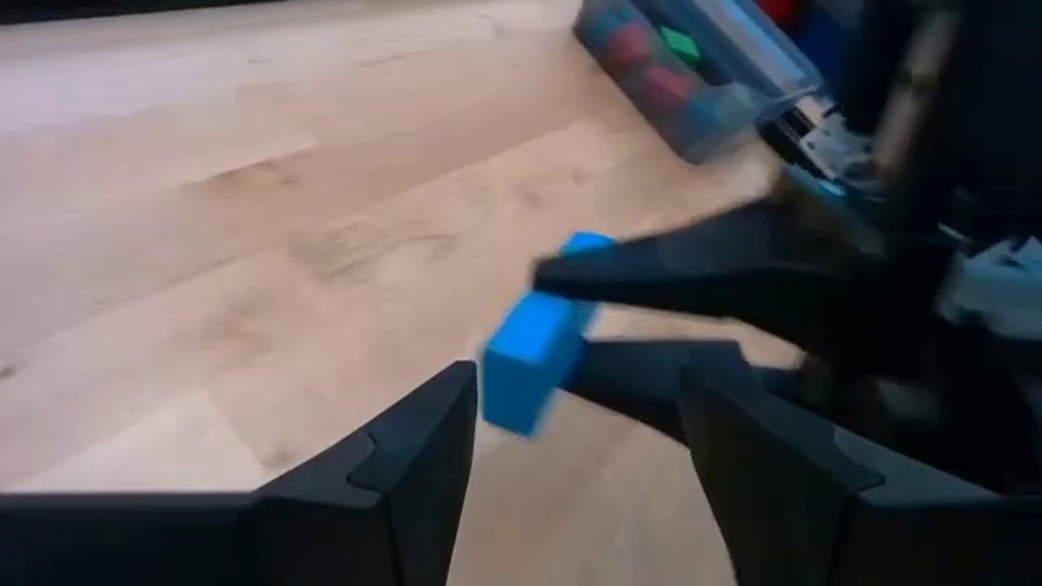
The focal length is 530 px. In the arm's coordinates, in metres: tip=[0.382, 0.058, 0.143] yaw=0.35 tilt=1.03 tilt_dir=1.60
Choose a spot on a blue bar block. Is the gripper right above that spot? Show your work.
Blue bar block: at (529, 357)
Going straight down, the gripper lands at: (535, 417)
Offset right in the image ≈ -0.006 m
Offset up in the image ≈ 0.010 m
Image right, in the arm's axes = (cos(yaw), sin(yaw)) = (cos(0.35), sin(0.35)) = (0.939, 0.343)
Image up, in the arm's axes = (-sin(yaw), cos(yaw)) = (-0.343, 0.939)
Move = offset right * image right + offset up * image up = -0.006 * (0.939, 0.343) + 0.010 * (-0.343, 0.939) = (-0.009, 0.007) m
New position = tip + move = (0.382, 0.058) + (-0.009, 0.007) = (0.373, 0.065) m
Distance to move = sqrt((-0.009)^2 + 0.007^2) = 0.011 m
Lined up (within 0.02 m)? 0.011 < 0.02, so yes
